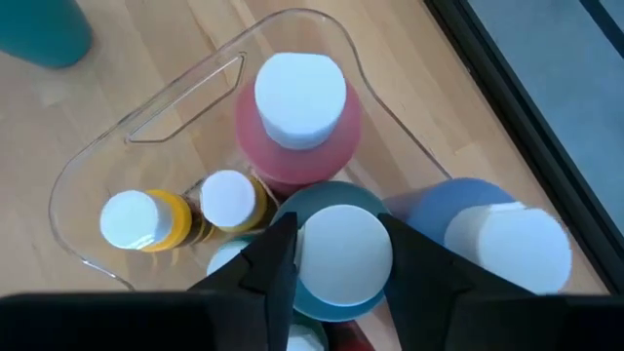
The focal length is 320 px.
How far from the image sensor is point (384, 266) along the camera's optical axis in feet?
0.28

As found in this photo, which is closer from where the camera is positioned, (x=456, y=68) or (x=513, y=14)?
(x=456, y=68)

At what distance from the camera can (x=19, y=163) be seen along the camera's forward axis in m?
0.25

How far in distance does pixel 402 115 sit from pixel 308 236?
208 millimetres

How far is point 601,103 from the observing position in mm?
1196

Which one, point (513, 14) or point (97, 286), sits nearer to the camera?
point (97, 286)

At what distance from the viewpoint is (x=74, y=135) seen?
0.25 m

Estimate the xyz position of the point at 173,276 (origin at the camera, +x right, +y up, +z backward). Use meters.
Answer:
(-0.104, -0.078, -0.240)

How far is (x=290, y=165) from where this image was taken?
11.4 centimetres

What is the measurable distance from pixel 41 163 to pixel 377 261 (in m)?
0.28

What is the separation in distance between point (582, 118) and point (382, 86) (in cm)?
133.3

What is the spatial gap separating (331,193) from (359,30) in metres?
0.22

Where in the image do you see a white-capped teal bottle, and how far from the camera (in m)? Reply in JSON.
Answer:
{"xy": [340, 255], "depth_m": 0.087}

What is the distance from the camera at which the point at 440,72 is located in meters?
0.28

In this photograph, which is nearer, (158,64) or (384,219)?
(384,219)

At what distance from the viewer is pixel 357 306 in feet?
0.32

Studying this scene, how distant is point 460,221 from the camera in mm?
104

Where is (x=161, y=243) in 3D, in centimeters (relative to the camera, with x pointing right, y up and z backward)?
(-7.5, -3.5, -16.0)
